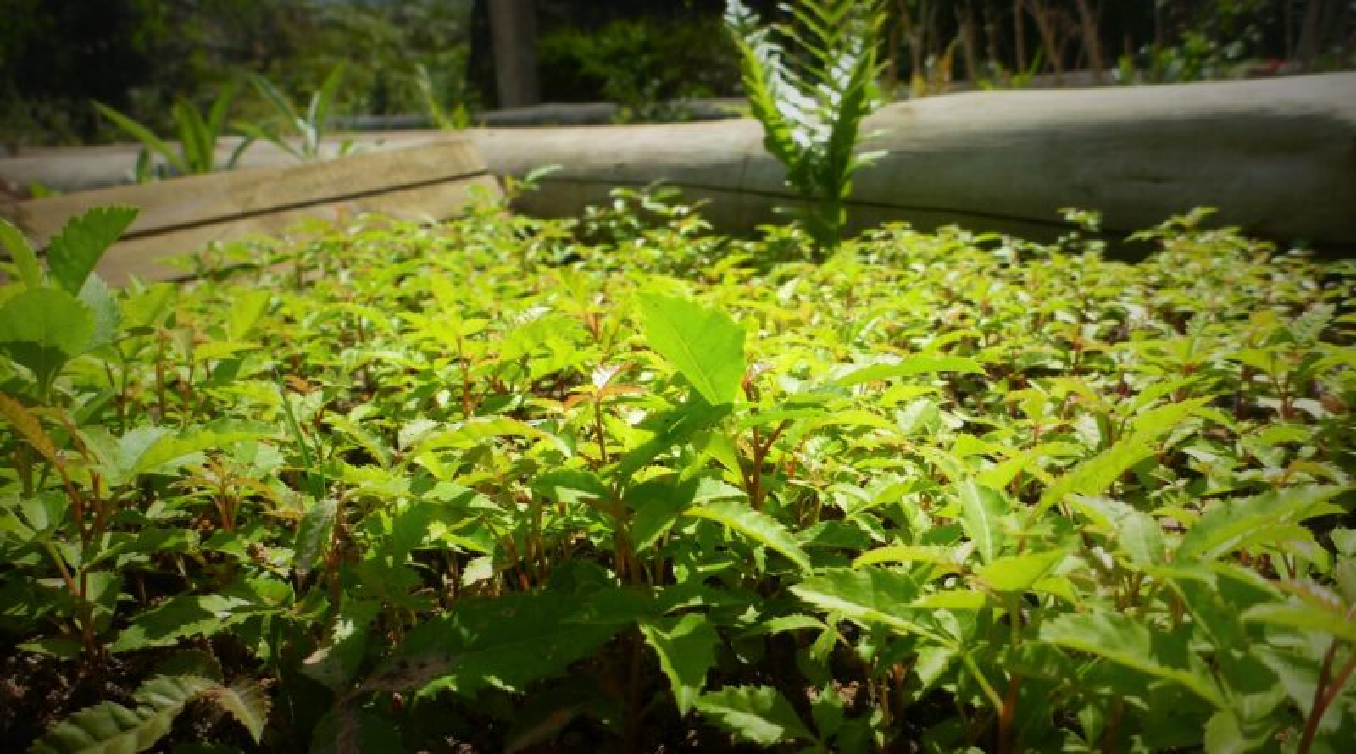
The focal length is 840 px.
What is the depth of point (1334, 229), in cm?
89.4
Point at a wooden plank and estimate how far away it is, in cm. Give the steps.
Position in the image: (277, 222)
Edges: (100, 263), (497, 185)
Apparent size = sqrt((497 - 100)^2 + (263 - 185)^2) = 405 px
True size: about 52.2 cm
Distance from the camera = focal length * true size / apparent size = 840 * 52.2 / 405 = 108.3 cm
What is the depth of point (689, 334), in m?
0.453
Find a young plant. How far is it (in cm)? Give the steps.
Position in the image: (188, 136)
Edges: (114, 124), (253, 138)
Apparent size = sqrt((253 - 114)^2 + (138 - 124)^2) = 140 px
True size: about 23.0 cm
Distance from the camera = focal length * true size / apparent size = 840 * 23.0 / 140 = 138.0 cm
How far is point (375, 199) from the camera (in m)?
1.211
